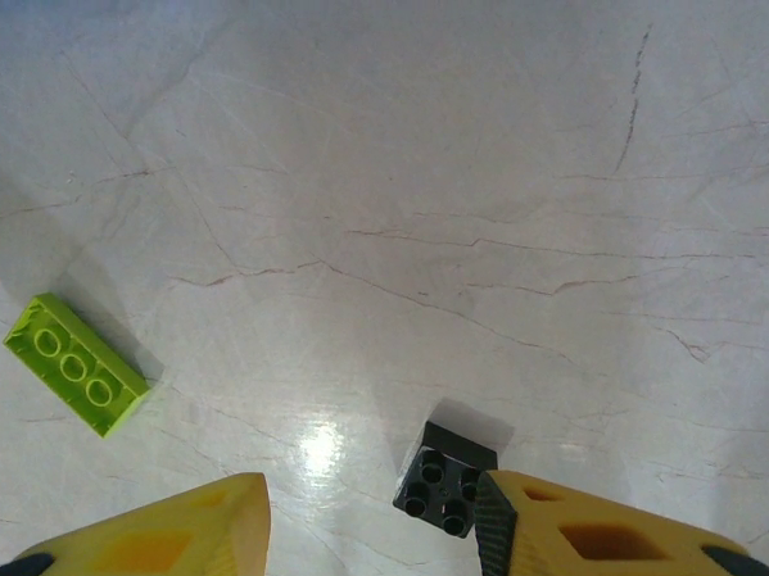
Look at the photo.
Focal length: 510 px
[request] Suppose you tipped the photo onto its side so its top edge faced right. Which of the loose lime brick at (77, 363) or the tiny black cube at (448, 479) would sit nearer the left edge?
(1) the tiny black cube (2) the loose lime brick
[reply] 1
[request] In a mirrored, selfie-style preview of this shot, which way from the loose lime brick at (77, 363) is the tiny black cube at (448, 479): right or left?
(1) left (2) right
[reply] 1
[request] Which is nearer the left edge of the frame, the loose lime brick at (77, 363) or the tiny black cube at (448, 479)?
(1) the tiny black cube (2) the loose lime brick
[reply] 2
